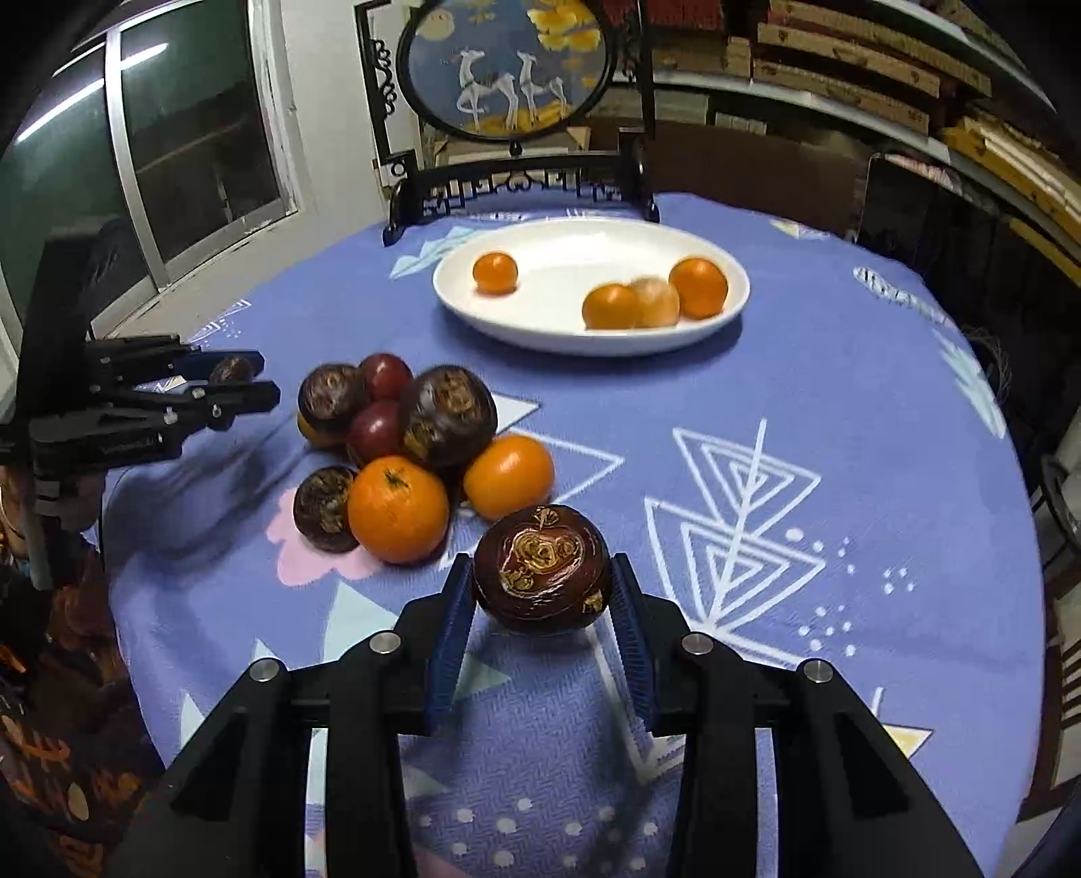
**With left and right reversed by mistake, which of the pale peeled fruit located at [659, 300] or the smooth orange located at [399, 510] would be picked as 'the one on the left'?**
The pale peeled fruit

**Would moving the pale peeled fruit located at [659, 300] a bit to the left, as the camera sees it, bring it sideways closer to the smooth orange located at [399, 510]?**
Yes

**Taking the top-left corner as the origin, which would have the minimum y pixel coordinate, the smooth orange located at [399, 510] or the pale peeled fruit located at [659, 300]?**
The pale peeled fruit

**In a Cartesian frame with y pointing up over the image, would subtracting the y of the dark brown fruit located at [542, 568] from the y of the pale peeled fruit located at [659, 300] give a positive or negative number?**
Positive

